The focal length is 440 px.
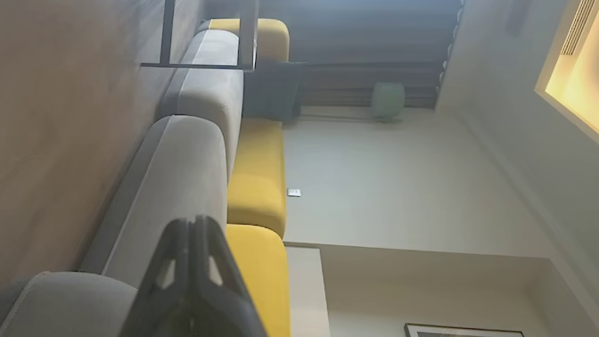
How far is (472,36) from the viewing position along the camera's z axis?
4100 mm

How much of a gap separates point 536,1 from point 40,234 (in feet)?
12.300

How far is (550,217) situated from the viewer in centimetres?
337.8

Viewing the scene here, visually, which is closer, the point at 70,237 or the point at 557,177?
the point at 70,237

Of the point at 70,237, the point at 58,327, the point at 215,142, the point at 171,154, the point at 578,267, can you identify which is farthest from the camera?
the point at 578,267

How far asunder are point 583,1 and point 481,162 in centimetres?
144.8

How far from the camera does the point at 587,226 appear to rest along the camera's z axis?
9.986 ft

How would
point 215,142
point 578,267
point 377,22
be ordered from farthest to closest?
1. point 377,22
2. point 578,267
3. point 215,142

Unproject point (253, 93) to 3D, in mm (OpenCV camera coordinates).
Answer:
(-323, -528, 3045)

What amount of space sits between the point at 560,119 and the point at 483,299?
1287 millimetres

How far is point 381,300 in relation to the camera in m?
3.066

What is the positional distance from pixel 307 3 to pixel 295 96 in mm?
1141

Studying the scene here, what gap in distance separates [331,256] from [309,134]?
1.325 meters

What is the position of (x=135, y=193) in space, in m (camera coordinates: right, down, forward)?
(-0.513, 0.079, 1.300)

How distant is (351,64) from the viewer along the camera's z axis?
4.182 metres

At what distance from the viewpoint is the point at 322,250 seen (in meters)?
2.889

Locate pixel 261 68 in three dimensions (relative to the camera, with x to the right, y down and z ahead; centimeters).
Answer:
(-26.4, -68.9, 300.1)

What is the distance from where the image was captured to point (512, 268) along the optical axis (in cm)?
312.2

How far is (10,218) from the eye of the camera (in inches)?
30.41

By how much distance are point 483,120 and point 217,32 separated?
2.653 m

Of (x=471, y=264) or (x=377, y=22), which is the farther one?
(x=377, y=22)

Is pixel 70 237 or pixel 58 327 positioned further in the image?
pixel 70 237

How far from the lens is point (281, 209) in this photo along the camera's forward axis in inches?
91.03
